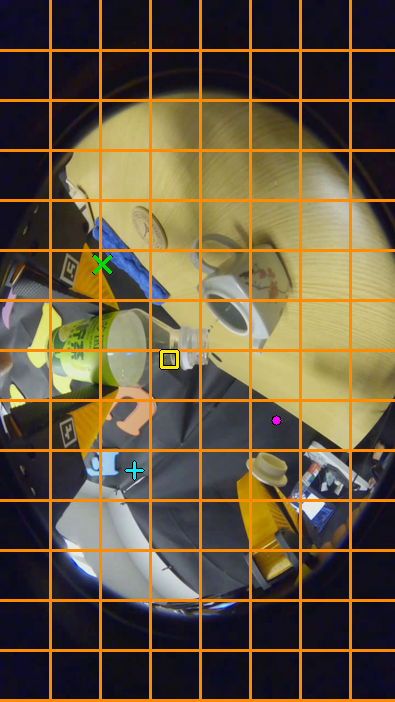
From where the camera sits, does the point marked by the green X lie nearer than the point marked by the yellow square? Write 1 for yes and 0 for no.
0
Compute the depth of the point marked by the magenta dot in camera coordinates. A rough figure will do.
Approx. 828 millimeters.
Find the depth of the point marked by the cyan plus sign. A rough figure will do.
Approx. 1037 millimeters.
